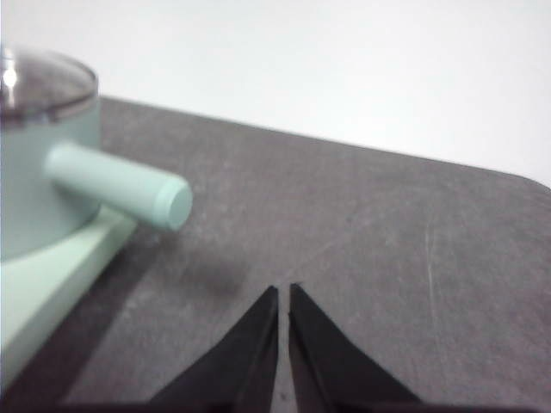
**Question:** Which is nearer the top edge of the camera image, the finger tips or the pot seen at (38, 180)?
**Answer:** the pot seen at (38, 180)

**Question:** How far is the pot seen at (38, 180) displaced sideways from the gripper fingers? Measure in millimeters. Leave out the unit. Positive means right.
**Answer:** -143

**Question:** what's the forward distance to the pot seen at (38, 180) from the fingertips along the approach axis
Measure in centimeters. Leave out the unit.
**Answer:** 11.3

